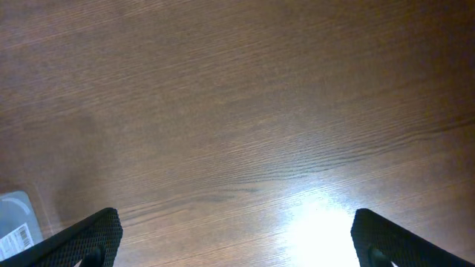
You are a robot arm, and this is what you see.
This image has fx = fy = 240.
- Which vertical adjustment, up or down in the camera picture, aims the jaws straight at the barcode label seen at [17, 241]?
- down
- Along the gripper's axis, how far is the barcode label seen at [17, 241] ahead of the jaws? I need it in cm.
- 14.1 cm
- What's the lateral misalignment of the barcode label seen at [17, 241] relative to the jaws? I need it in cm.
- left: 27.2 cm
